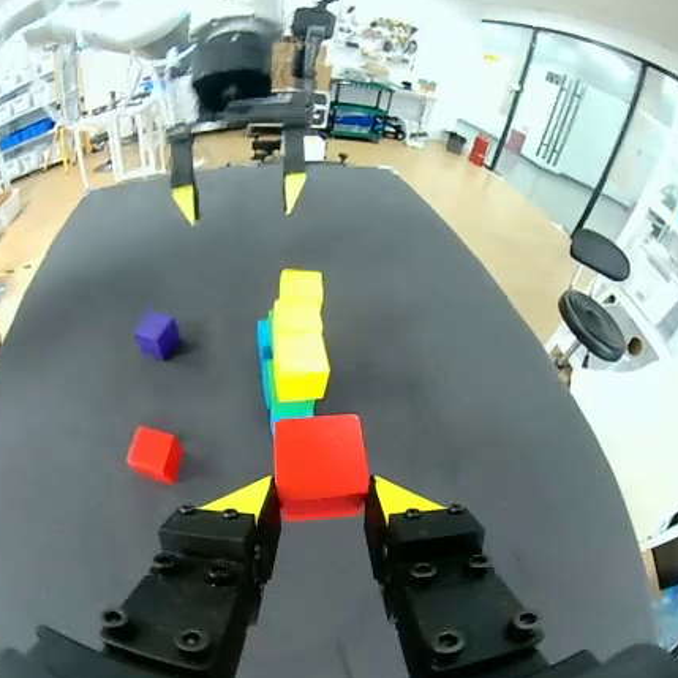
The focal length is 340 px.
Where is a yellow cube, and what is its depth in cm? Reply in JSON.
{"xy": [301, 367], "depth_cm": 19.3}
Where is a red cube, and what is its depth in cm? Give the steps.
Location: (321, 465)
Endpoints: (276, 470), (367, 464)
Span in pixels = √((367 − 276)² + (470 − 464)²) = 91 px
Actual span ≈ 2.9 cm
Distance = focal length × actual span ÷ span in pixels = 340 × 2.9 ÷ 91 = 10.8 cm
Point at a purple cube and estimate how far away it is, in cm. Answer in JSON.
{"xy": [157, 335], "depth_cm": 26.5}
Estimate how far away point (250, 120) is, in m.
0.237
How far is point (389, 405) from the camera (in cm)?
29.2
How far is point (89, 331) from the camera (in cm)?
29.1
